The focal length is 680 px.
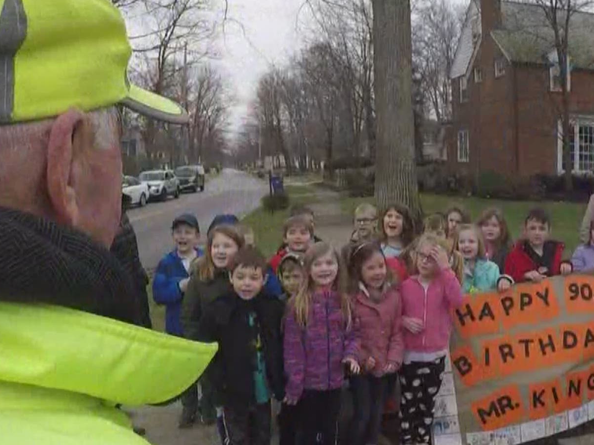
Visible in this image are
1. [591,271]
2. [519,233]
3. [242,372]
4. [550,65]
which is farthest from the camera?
[550,65]

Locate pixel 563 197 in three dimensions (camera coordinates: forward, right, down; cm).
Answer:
(2782, 1093, -103)

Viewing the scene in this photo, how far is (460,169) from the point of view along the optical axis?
36388mm

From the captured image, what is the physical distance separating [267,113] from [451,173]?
4804cm

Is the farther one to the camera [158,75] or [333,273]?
[158,75]

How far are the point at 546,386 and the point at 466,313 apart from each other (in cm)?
79

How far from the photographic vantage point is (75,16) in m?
1.01

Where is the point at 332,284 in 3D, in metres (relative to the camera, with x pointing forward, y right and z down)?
(4.40, 0.23, 0.40)

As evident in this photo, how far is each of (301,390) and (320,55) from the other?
134 feet

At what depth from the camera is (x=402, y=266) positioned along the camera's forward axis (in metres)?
5.14

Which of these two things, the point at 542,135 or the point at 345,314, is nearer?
the point at 345,314

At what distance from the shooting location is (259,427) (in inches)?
169

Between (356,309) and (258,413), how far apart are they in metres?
0.93

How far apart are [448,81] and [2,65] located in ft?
197

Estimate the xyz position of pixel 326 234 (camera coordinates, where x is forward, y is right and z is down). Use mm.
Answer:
(16690, 735, 300)

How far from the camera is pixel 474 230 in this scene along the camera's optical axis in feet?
18.2

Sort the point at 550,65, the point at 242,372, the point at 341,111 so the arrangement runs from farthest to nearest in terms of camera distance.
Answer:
1. the point at 341,111
2. the point at 550,65
3. the point at 242,372

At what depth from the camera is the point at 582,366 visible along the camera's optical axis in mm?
5114

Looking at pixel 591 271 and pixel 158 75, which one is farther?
pixel 158 75

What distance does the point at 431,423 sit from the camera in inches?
185

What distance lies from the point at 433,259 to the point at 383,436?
4.76 ft

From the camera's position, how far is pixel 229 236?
4602 mm

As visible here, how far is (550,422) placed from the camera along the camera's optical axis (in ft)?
16.2
